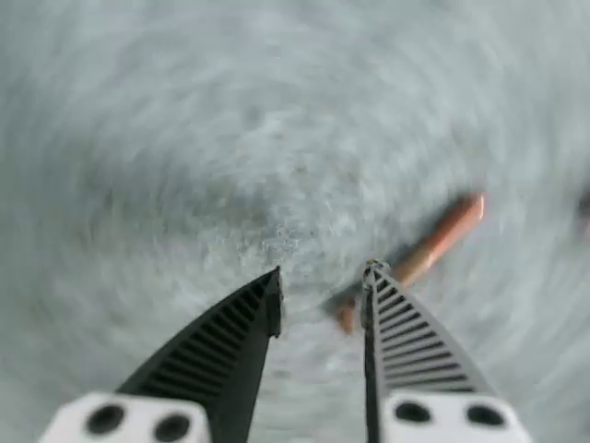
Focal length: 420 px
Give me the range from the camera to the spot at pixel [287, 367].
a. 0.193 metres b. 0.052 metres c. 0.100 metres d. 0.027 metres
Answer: a
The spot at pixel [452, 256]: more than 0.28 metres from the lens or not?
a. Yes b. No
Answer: b
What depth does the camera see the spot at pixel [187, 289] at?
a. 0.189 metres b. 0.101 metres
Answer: a
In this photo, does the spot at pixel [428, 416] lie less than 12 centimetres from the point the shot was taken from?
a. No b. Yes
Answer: b
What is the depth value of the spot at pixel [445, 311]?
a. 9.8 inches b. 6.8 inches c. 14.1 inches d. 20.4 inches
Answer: b
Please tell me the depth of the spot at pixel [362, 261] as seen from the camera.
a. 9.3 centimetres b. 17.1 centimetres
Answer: b
